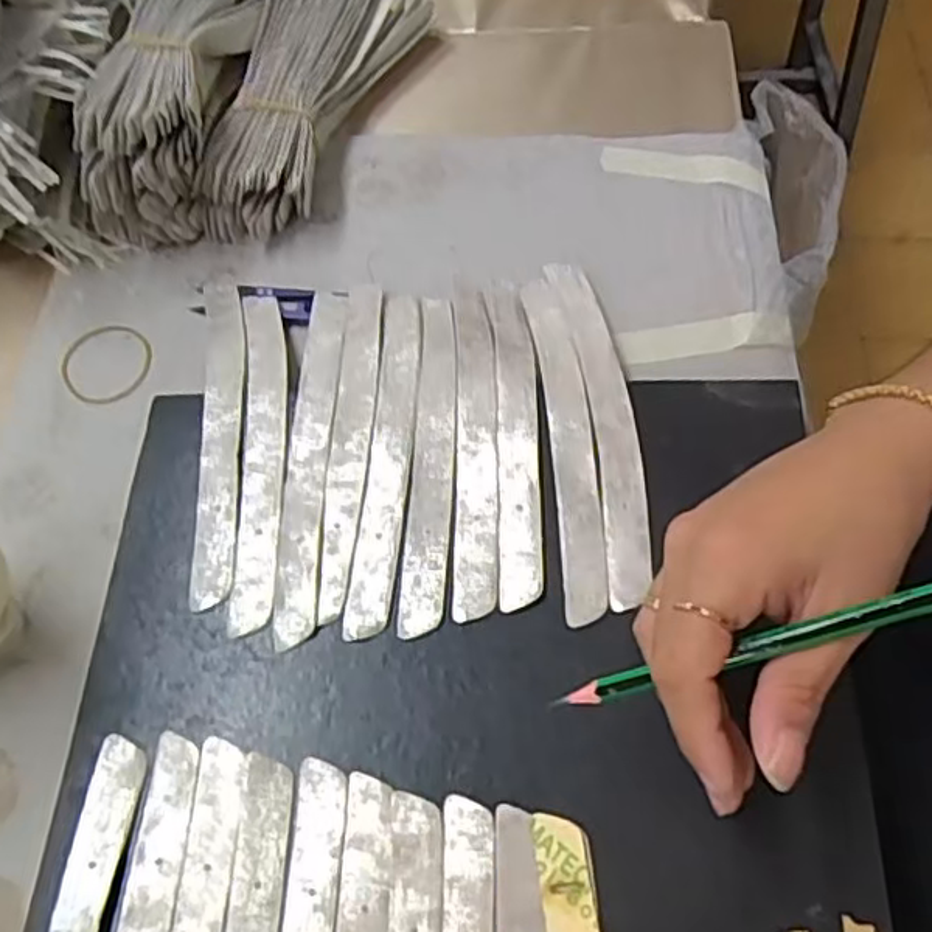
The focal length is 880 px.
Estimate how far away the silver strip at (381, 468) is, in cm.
41.3
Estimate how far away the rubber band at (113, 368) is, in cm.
45.8
